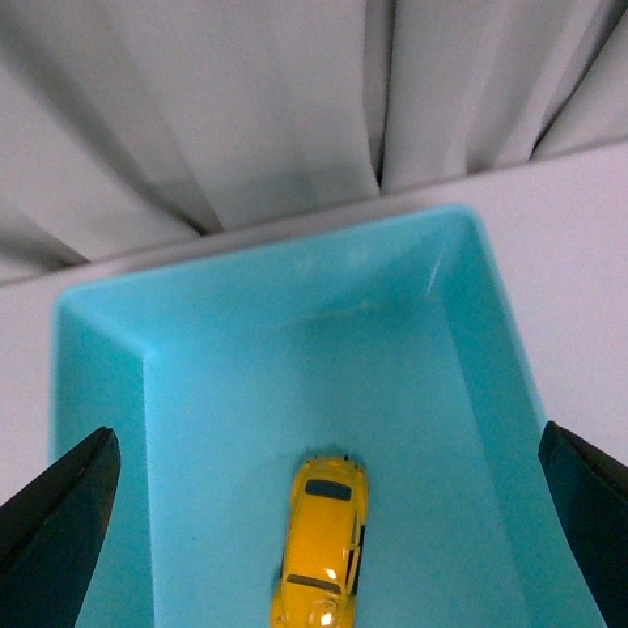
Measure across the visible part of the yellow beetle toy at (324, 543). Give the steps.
True size ~ 4.3 cm
Edges: (285, 539), (361, 548)
Apparent size = sqrt((361 - 285)**2 + (548 - 539)**2) = 77 px
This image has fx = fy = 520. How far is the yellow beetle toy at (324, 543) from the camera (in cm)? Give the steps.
Distance from the camera = focal length * true size / apparent size = 520 * 4.3 / 77 = 29.0 cm
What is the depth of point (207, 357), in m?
0.385
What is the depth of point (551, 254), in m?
0.368
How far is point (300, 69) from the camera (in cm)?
24.2
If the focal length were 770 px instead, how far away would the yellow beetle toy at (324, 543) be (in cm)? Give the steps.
Distance from the camera = focal length * true size / apparent size = 770 * 4.3 / 77 = 43.0 cm
